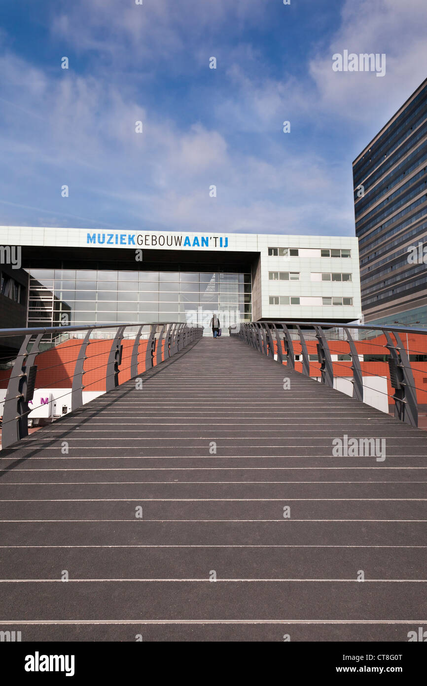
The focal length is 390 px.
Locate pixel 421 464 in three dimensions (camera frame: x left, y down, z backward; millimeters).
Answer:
(-1948, 1132, -3615)

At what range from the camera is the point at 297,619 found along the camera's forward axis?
1.79 m

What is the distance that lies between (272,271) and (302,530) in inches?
1291

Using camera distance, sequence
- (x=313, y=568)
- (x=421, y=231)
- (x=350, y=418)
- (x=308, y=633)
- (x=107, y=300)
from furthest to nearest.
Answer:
(x=421, y=231) → (x=107, y=300) → (x=350, y=418) → (x=313, y=568) → (x=308, y=633)

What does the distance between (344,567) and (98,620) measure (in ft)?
4.28

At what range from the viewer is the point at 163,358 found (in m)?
13.2

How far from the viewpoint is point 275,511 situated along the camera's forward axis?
2781 millimetres

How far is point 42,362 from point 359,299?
26859mm

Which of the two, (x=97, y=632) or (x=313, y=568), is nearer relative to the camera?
(x=97, y=632)

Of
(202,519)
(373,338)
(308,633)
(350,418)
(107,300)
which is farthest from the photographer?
(107,300)

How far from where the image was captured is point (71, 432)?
183 inches

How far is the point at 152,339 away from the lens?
34.4 feet

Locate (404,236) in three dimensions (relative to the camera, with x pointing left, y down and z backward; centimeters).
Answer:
(-3849, -2141, -7788)

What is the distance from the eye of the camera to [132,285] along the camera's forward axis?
112ft

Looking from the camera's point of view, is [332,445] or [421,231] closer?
[332,445]

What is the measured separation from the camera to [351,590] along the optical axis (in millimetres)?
1970

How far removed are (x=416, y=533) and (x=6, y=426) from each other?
395 cm

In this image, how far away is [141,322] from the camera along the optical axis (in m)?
33.2

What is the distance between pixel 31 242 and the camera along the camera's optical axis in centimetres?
3244

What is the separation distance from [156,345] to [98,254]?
79.7 ft

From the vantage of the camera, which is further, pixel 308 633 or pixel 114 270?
pixel 114 270

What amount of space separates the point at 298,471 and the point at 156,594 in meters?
1.88

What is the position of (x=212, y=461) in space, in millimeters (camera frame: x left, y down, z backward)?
(12, 1152, -3754)
